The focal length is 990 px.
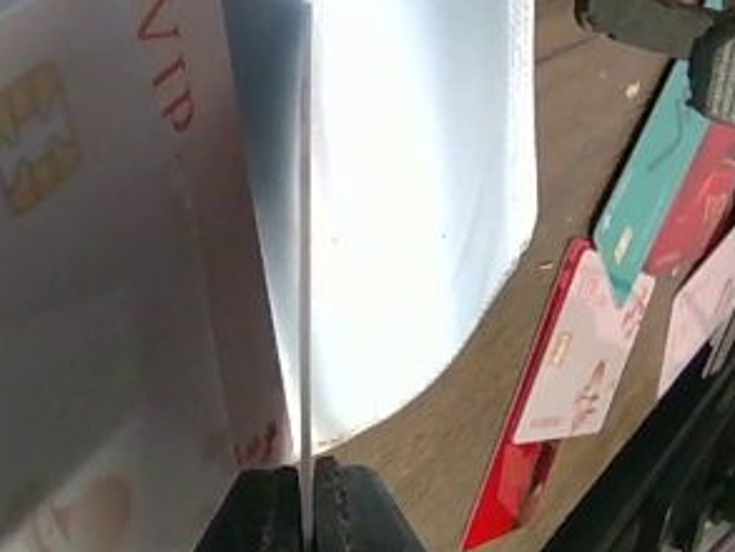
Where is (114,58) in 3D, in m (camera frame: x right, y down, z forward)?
(-0.023, -0.019, 0.086)

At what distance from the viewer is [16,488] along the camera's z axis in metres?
0.092

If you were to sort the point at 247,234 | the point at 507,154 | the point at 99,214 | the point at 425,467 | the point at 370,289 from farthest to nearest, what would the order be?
1. the point at 425,467
2. the point at 507,154
3. the point at 370,289
4. the point at 247,234
5. the point at 99,214

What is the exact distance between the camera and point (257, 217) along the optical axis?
0.116m

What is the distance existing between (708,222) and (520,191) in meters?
0.220

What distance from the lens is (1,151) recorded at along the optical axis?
3.05 inches

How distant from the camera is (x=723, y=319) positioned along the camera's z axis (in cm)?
45.1

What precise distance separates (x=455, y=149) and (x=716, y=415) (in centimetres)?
38.4

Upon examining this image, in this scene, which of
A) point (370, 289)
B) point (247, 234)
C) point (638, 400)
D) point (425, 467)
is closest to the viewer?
point (247, 234)

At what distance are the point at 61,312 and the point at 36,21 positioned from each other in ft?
0.090

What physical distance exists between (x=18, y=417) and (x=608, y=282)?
0.219 meters

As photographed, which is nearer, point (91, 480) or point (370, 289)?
point (91, 480)

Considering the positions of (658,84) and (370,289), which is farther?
(658,84)

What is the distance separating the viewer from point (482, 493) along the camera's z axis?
259mm

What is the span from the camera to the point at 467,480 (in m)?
0.247

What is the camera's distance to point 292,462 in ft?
0.468

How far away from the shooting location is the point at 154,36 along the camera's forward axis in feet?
0.293

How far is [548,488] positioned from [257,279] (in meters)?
0.214

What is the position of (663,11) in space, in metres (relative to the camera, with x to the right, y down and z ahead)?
(0.058, -0.052, 0.192)

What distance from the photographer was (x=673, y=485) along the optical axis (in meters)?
0.448

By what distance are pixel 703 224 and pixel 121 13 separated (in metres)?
0.315

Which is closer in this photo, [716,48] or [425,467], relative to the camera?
[716,48]

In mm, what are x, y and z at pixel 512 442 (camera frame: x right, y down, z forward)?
(37, 43, 265)
